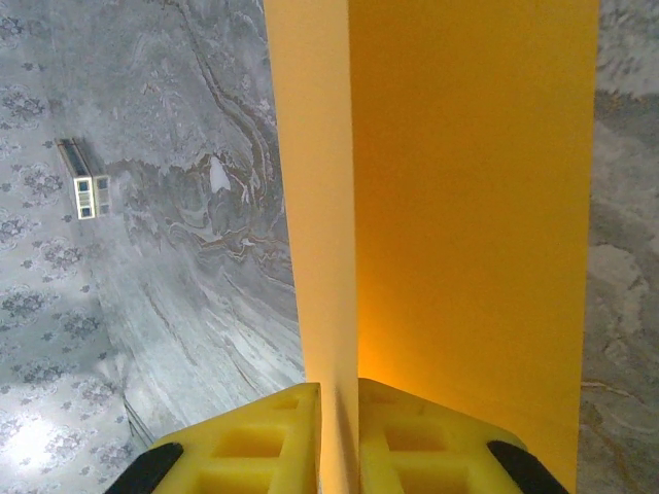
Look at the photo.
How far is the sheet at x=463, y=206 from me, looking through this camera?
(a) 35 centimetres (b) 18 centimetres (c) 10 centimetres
(c) 10 centimetres

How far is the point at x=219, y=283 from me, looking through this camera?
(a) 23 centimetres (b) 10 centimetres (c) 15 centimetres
(a) 23 centimetres

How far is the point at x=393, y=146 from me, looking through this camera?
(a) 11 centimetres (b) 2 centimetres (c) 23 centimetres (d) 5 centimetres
(a) 11 centimetres

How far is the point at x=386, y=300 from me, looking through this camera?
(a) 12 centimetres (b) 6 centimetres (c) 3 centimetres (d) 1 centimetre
(a) 12 centimetres

